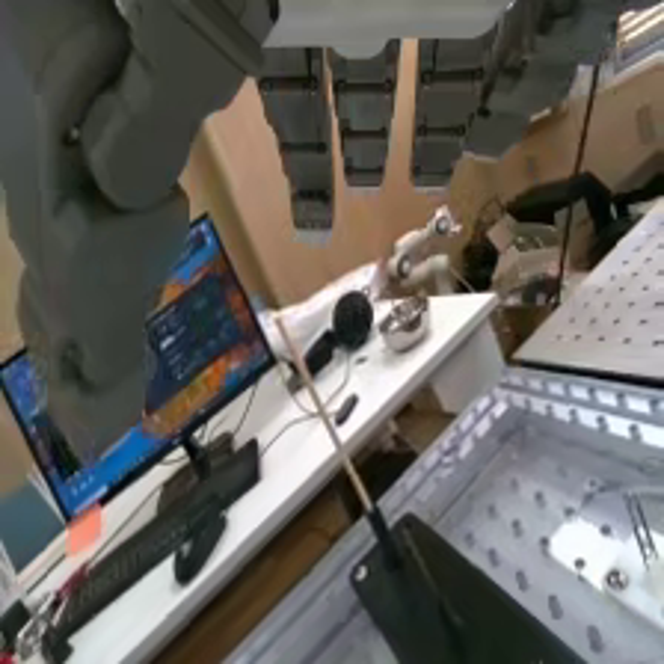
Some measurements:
proximity winner the surface at <134, 540> vs the surface at <463, 493>: the surface at <463, 493>
proximity winner the surface at <481, 422> vs the surface at <250, 532>: the surface at <481, 422>
proximity winner the surface at <259, 502> vs the surface at <10, 490>: the surface at <259, 502>
the surface at <517, 161> camera depth: 345.2 centimeters
true distance the surface at <259, 502> to the surface at <481, 422>: 44.0 centimeters
the surface at <134, 540> / the surface at <250, 532> distance: 36.9 centimeters
